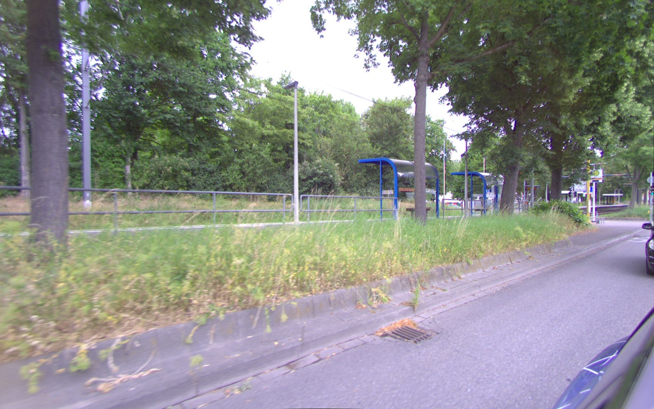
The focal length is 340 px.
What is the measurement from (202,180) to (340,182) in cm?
1362

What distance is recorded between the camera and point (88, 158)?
1629 centimetres

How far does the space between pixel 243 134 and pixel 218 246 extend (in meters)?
21.9

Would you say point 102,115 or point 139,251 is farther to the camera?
point 102,115

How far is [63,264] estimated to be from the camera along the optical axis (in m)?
4.33

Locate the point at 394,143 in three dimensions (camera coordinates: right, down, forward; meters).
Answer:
(6.97, -5.30, 32.81)

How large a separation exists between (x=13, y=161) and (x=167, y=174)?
6731 mm

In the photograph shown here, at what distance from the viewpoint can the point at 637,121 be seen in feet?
55.6

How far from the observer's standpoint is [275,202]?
77.9 feet

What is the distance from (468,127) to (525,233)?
5483 millimetres

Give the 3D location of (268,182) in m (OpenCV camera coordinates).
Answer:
(-3.82, -1.21, 24.10)

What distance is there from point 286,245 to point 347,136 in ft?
83.9

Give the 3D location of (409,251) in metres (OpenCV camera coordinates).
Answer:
(1.58, 0.88, 6.13)

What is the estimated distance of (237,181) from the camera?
22.4 metres

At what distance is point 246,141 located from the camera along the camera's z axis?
23.2 meters

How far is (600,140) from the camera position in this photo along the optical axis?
1649cm

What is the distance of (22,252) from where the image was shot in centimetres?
409

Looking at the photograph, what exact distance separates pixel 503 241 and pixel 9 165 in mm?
21333

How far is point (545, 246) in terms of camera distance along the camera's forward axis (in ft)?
31.2

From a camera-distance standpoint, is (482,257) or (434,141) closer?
(482,257)

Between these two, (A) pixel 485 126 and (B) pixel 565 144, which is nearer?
(A) pixel 485 126

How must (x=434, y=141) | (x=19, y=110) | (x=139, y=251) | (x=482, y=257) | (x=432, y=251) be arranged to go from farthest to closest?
(x=434, y=141)
(x=19, y=110)
(x=482, y=257)
(x=432, y=251)
(x=139, y=251)

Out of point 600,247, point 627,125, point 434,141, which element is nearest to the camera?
point 600,247
